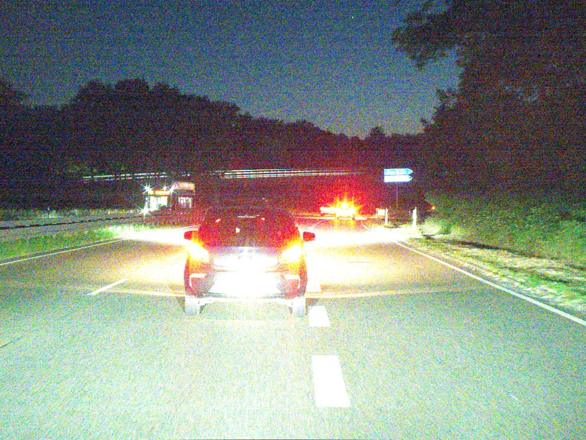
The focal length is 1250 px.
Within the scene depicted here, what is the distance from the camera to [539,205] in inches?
1625

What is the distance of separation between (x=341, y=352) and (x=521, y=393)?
3.04 metres

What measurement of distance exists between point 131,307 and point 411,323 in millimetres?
4318

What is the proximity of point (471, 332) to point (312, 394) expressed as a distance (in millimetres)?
5268

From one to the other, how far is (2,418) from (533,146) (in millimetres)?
28295

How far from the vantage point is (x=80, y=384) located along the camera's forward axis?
420 inches

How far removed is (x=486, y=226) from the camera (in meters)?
52.6

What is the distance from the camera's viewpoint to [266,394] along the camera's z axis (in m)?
10.1

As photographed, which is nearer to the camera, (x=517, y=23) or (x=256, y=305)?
(x=256, y=305)

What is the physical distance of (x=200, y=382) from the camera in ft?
35.5

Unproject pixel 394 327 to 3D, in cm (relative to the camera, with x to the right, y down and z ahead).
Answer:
(127, 134, 1572)

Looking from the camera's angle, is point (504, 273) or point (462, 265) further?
point (462, 265)

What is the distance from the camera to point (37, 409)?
30.3 feet

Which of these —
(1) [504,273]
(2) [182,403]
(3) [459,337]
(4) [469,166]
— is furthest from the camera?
(4) [469,166]

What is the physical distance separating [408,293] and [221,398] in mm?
11751

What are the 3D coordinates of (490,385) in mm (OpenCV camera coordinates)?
(1666, 1383, 10634)

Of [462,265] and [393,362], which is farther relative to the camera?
[462,265]

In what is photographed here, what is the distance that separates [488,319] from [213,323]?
3.68m

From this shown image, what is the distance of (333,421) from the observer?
8936 millimetres

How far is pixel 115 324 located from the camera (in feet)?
51.5

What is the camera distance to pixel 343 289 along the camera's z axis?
886 inches

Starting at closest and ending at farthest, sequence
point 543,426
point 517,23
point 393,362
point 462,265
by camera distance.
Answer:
1. point 543,426
2. point 393,362
3. point 462,265
4. point 517,23

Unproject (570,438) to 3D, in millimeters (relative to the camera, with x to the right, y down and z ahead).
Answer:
(1847, 1442, 8388)
